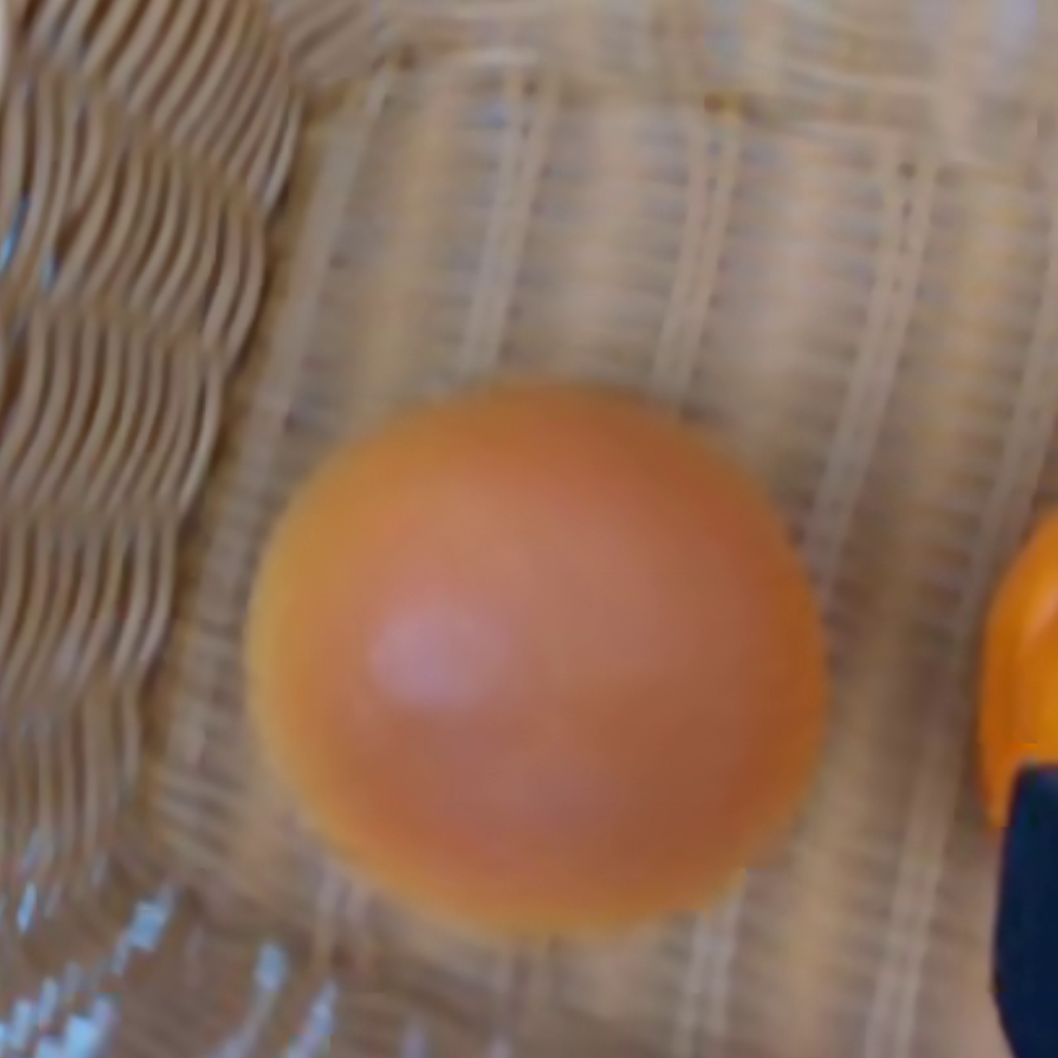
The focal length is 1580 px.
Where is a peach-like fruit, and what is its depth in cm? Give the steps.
Pixel: (536, 658)
Endpoints: (524, 386), (550, 931)
Apparent size = √((550 − 524)² + (931 − 386)²) = 546 px
Actual size ≈ 6.5 cm
Distance = focal length × actual size / apparent size = 1580 × 6.5 / 546 = 18.8 cm
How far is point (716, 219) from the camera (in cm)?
22.6
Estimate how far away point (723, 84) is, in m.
0.220
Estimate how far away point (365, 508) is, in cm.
19.7
